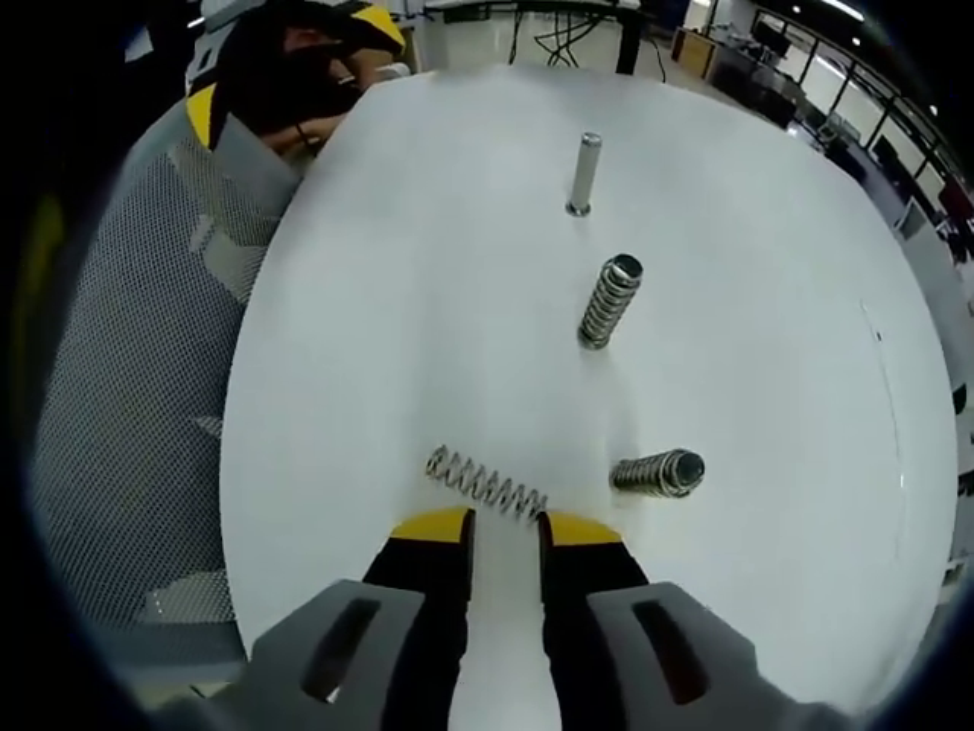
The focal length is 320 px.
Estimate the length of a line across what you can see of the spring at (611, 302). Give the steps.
Actual size ≈ 1.5 cm
Opposite edges: (592, 293), (625, 310)
Apparent size = sqrt((625 - 592)^2 + (310 - 293)^2) = 37 px
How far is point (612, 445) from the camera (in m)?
0.138
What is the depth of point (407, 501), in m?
0.133
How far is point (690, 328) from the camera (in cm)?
15.8
